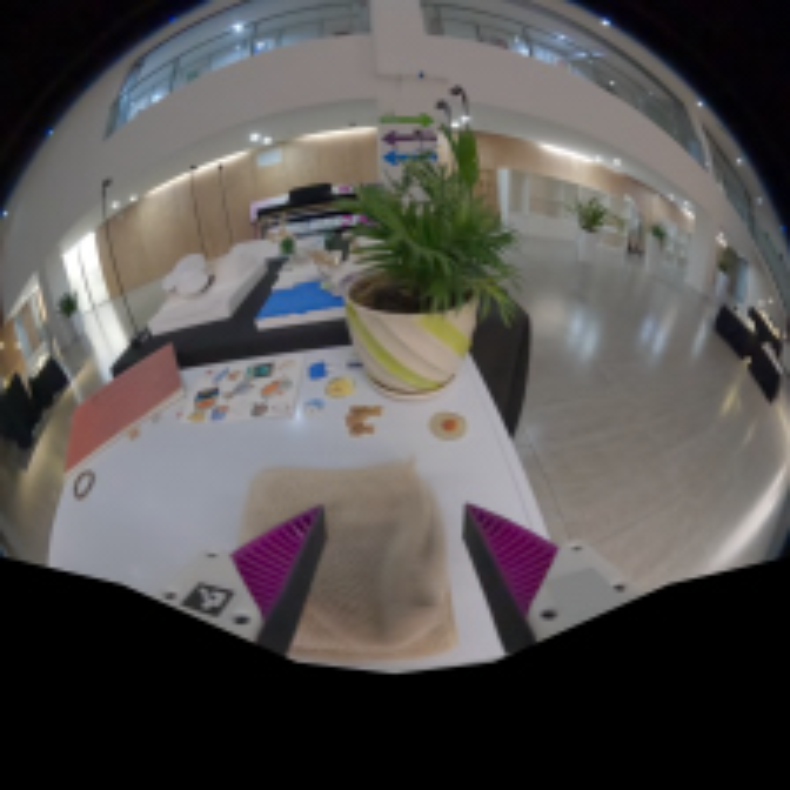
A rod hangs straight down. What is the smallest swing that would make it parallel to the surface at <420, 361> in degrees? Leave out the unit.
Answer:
10
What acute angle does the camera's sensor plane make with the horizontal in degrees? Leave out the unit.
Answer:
51
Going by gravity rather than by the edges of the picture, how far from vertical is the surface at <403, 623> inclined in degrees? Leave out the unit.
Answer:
88
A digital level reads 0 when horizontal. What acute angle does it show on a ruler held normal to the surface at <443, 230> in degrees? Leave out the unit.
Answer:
19
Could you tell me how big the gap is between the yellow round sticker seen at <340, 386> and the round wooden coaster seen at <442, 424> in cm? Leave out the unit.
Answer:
13.0
